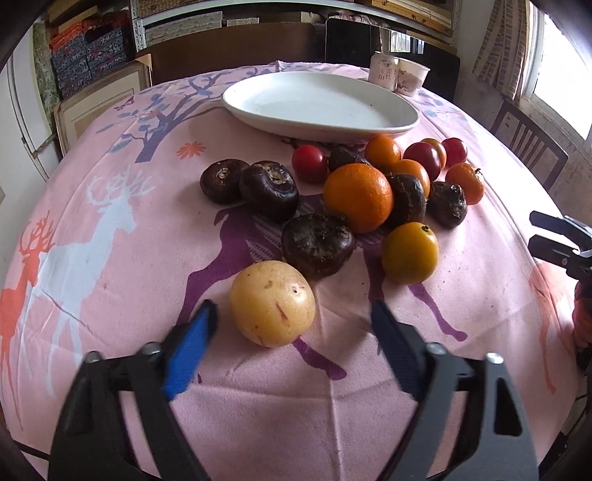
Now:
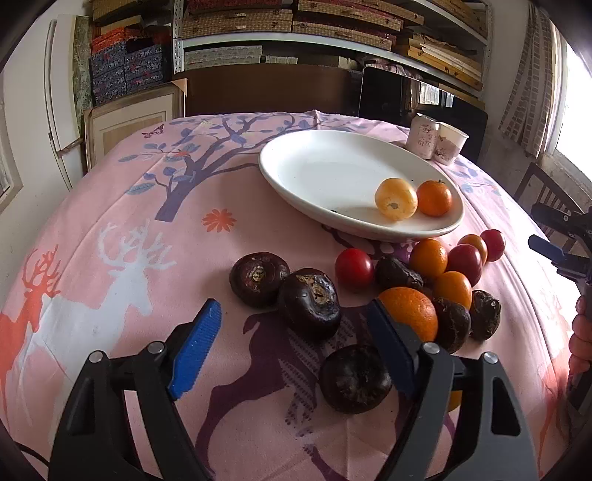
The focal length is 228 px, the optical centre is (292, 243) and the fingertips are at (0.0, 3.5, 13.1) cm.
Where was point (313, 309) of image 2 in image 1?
[270, 186]
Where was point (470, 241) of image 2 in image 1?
[426, 141]
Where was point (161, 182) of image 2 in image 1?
[138, 136]
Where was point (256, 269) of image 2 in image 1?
[222, 171]
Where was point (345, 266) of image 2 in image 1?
[300, 159]
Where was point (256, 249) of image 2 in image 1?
[222, 159]
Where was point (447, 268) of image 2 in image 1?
[401, 159]
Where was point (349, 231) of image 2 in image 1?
[303, 137]
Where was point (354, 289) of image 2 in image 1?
[311, 180]
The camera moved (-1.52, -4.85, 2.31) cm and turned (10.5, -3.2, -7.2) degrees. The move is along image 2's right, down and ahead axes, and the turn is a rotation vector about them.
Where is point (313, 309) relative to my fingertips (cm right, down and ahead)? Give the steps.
Same point in image 1: (270, 186)
Lens distortion: small
Without the rotation = (270, 186) rotated by (-10.5, 3.2, 7.2) degrees = (288, 227)
Disparity in y = 227 - 309 = -82 px
Pixels from centre = 227 - 243 = -16 px
Depth = (focal length * move down - pixels from centre * move ahead) / disparity = (228 * (-4.85) - (-16) * 2.31) / (-82) = (-1105.8 - (-36.96)) / (-82) = -1068.84 / (-82) = 13.0 cm
Right of the camera = (x - centre x) * depth / focal length = (313 - 292) * 13.0 / 228 = 1.2 cm
Down from the camera = (y - centre y) * depth / focal length = (309 - 243) * 13.0 / 228 = 3.8 cm
Offset = (right, down, depth) - fingertips = (1.2, 3.8, 13.0) - (0.0, 3.5, 13.1) = (1.2, 0.3, -0.1) cm
Would closing now pinch that exact spot? yes
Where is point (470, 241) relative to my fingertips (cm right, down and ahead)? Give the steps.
Same point in image 1: (426, 141)
Lens distortion: too large to triangulate
Depth ≈ 17.6 cm
Right of the camera ≈ 17.6 cm
Down from the camera ≈ -0.2 cm
Offset = (right, down, depth) - fingertips = (17.6, -0.2, 17.6) - (0.0, 3.5, 13.1) = (17.6, -3.7, 4.5) cm
Would closing now pinch that exact spot? no
